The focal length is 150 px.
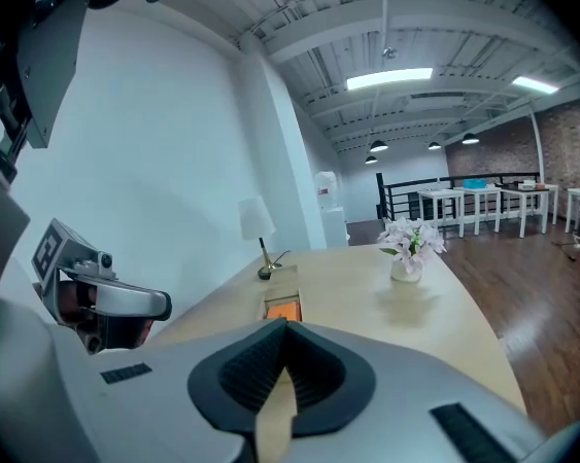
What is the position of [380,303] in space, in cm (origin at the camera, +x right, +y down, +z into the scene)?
(26.0, 20.1, 38.0)

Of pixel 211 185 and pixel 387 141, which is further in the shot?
pixel 387 141

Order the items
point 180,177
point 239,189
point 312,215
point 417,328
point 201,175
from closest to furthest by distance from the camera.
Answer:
point 417,328 < point 180,177 < point 201,175 < point 239,189 < point 312,215

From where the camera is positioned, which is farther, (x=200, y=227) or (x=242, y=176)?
(x=242, y=176)

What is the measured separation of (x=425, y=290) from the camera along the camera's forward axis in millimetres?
353

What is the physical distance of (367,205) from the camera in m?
5.054

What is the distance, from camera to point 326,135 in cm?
428.1

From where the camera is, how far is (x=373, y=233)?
330.6 cm

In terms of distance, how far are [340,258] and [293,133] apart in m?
1.230

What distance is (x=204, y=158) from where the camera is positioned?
76.6 centimetres

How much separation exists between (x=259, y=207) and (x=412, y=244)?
1.897ft

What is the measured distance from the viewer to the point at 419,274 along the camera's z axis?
40.7 cm

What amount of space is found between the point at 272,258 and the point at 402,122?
4.939 meters

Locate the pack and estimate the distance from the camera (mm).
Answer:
[282, 310], 354 mm

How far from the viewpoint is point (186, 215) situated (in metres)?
0.653

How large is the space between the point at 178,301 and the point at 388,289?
2.654 ft

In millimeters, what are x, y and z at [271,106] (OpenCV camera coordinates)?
(-150, -1035, 1099)

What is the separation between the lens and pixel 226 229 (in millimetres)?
855
